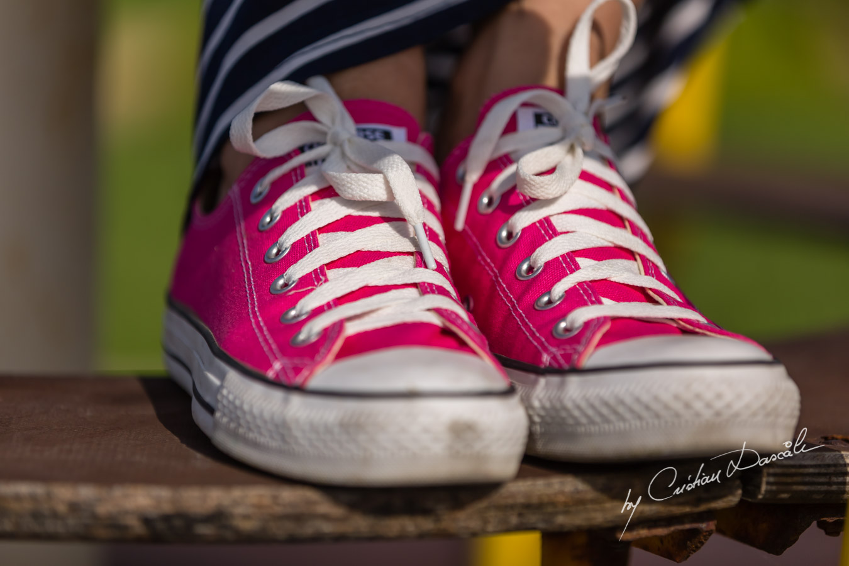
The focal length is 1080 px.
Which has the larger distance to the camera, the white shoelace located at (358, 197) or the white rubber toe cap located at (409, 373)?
The white shoelace
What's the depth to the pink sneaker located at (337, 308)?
357 millimeters
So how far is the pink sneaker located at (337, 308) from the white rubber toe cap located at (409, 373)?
44 millimeters
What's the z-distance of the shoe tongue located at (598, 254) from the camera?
403 millimeters
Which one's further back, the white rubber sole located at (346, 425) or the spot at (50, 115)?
The spot at (50, 115)
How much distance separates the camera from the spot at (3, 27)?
531 millimeters
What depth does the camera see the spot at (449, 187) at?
451 millimeters
